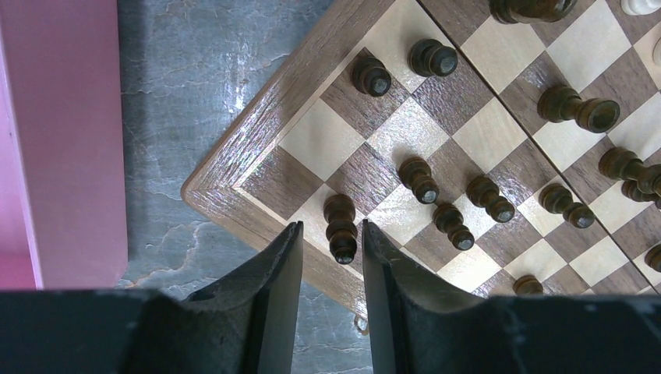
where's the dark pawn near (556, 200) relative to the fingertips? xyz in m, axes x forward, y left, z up (0.027, -0.118, 0.012)
